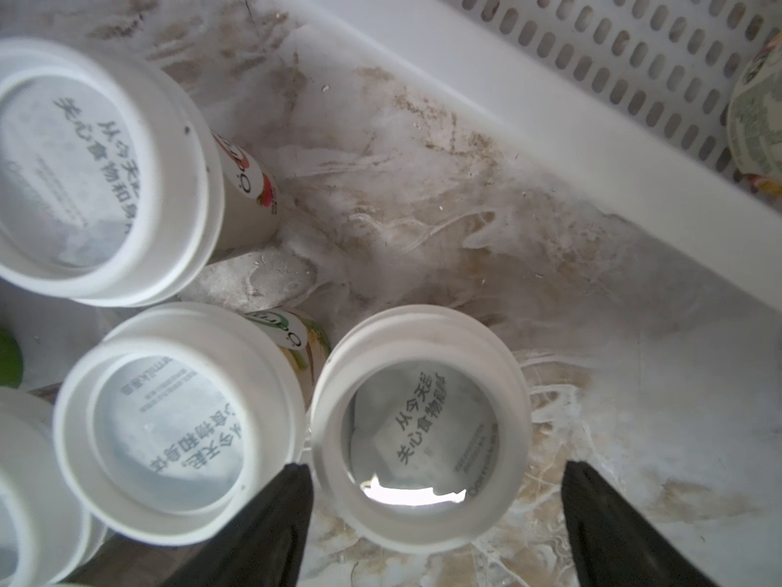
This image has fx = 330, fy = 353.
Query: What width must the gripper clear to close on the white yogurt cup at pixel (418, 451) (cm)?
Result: 6.3 cm
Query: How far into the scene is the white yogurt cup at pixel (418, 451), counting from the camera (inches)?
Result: 4.1 in
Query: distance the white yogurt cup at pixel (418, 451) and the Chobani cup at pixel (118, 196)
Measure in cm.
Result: 11.8 cm
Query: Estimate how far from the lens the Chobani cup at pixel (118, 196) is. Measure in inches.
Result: 4.0 in
